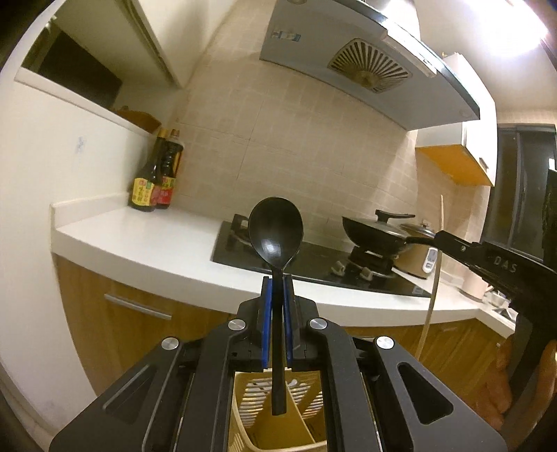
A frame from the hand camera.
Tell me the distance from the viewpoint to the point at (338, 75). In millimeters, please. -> 773
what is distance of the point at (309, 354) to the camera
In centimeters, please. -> 6.9
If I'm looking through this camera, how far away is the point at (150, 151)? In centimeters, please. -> 65.8
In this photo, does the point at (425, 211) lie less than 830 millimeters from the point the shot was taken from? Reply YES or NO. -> NO
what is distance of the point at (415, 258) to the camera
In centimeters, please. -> 87.7
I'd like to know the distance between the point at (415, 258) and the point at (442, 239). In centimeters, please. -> 88.3
